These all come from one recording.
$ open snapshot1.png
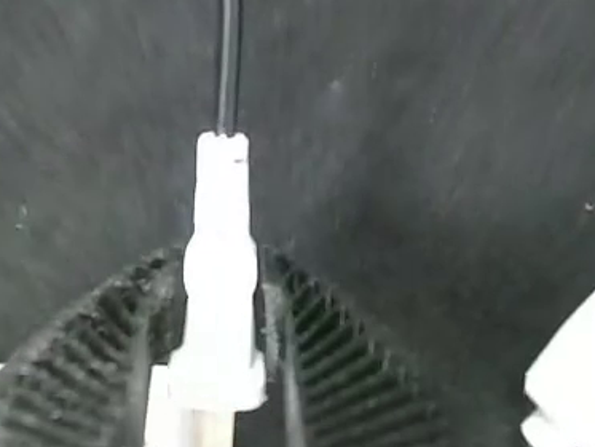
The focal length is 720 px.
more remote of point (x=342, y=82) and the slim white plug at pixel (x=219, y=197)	Point (x=342, y=82).
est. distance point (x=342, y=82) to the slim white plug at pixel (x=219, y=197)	0.046 m.
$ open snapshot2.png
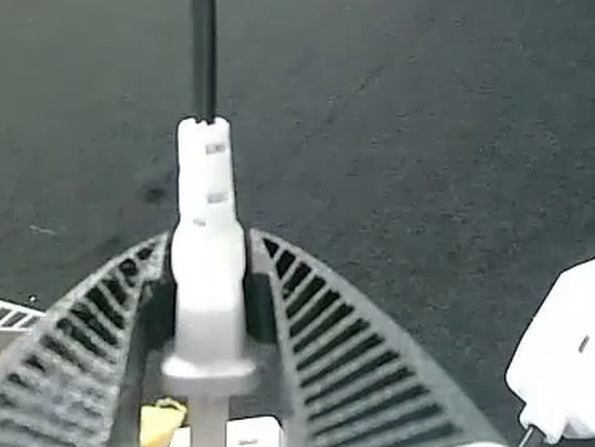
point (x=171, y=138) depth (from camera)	0.414 m.
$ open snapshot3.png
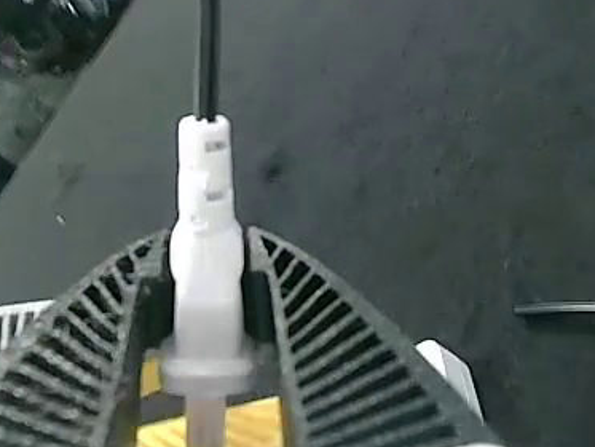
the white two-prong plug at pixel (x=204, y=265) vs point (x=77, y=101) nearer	The white two-prong plug at pixel (x=204, y=265).
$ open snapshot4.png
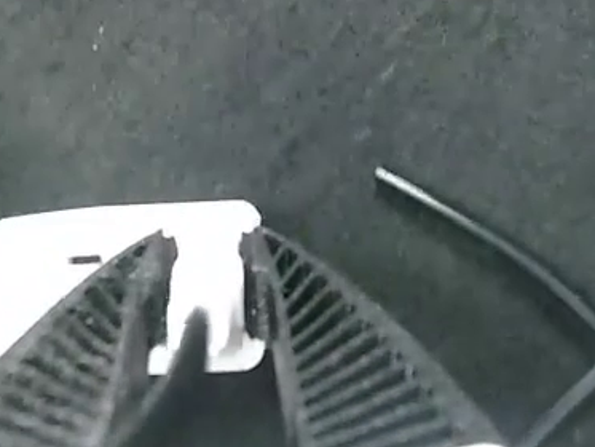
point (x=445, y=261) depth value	0.142 m.
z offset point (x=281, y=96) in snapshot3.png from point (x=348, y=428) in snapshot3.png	0.343 m.
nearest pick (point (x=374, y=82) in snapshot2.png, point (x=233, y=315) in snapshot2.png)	Point (x=233, y=315) in snapshot2.png.
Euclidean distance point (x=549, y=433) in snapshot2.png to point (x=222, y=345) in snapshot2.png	0.136 m.
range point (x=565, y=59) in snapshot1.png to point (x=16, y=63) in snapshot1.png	0.119 m.
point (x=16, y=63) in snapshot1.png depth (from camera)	0.157 m.
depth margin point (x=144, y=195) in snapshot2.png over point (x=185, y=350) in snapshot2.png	0.259 m.
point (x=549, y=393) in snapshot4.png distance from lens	0.141 m.
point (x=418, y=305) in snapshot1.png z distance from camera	0.168 m.
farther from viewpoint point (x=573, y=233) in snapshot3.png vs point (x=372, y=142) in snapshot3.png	Point (x=372, y=142) in snapshot3.png.
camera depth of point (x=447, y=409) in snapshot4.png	0.091 m.
